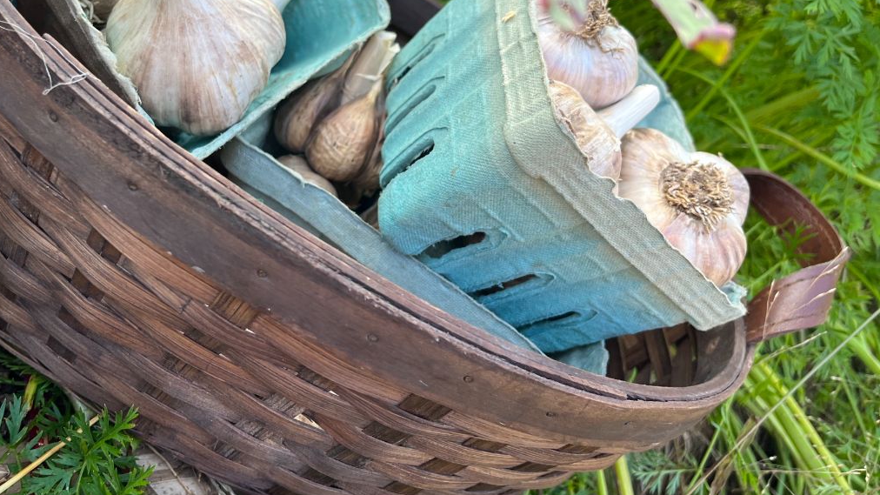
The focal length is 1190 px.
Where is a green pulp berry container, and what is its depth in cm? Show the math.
Location: (523, 179)
Edge pixels: (423, 29), (626, 332)
Size in the image = √((626 − 423)² + (332 − 29)²) = 365 px
Physical size ≈ 12.2 cm
Distance from the camera = focal length × physical size / size in the image = 1190 × 12.2 / 365 = 39.8 cm
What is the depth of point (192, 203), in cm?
31.6
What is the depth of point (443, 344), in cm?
33.0
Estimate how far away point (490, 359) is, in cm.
33.7
